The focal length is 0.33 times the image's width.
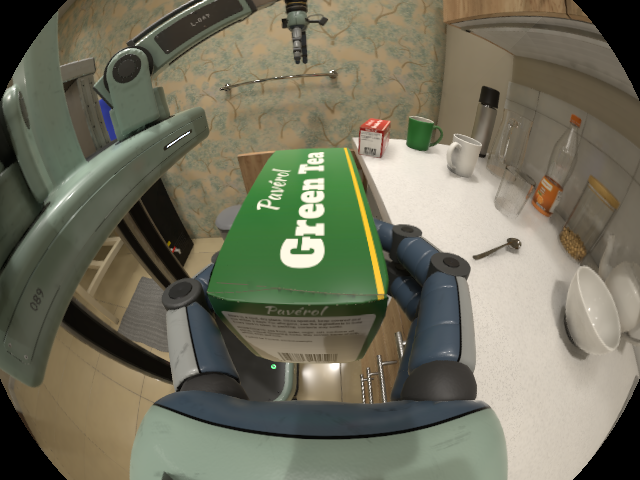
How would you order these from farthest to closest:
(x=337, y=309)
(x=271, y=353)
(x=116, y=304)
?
(x=116, y=304) > (x=271, y=353) > (x=337, y=309)

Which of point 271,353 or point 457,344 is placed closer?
point 457,344

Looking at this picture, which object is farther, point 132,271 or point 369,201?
point 132,271

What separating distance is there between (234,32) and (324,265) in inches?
50.95

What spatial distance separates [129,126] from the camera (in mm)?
220

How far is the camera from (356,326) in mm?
70

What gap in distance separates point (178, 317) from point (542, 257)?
508 mm

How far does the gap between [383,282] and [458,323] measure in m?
0.027

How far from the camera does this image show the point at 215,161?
1.182 meters

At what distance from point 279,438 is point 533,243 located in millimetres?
497

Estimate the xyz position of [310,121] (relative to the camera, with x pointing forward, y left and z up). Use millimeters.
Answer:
(1046, 53, 661)

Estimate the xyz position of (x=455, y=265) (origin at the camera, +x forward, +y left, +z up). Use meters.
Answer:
(0.068, -0.052, -0.010)

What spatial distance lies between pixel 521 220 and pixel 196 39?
2.570 feet

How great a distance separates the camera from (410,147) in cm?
56.1

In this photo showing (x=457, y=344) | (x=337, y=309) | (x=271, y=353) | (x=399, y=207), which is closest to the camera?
(x=457, y=344)

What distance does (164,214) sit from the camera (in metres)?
1.189

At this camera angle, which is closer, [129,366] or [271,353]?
[271,353]

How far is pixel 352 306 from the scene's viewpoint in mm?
60

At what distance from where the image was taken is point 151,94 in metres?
0.218

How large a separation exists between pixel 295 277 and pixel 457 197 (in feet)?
1.428

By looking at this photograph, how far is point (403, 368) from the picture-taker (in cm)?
6.1

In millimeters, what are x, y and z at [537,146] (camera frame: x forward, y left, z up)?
(374, -720, 310)

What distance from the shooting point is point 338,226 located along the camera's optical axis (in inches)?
3.31
